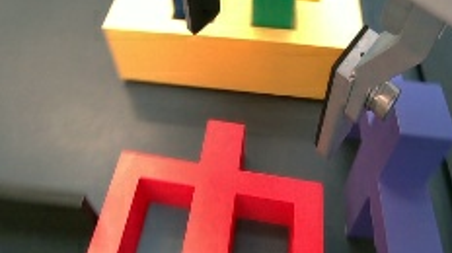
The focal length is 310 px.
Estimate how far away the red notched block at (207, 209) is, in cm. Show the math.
Actual size ≈ 15.3 cm
Edge pixels: (110, 190), (322, 233)
Size in pixels = √((322 - 110)² + (233 - 190)²) = 216 px
Depth = focal length · actual size / size in pixels = 310 · 15.3 / 216 = 22.0 cm
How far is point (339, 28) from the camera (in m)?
0.267
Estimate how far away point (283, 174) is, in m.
0.263
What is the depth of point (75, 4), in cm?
37.2
